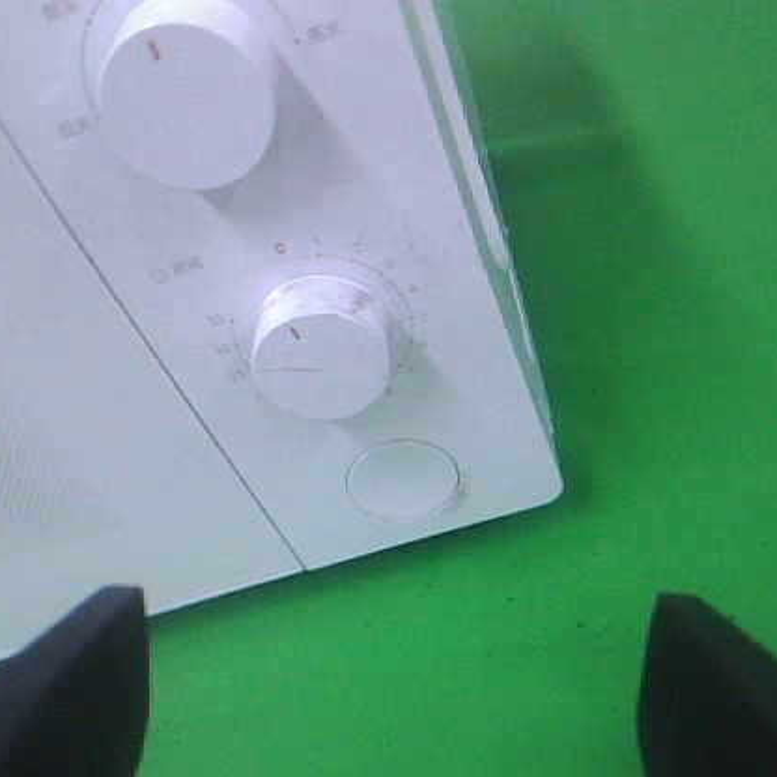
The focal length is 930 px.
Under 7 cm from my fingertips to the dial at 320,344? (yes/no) No
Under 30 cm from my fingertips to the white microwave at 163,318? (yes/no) Yes
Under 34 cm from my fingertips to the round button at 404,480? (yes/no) Yes
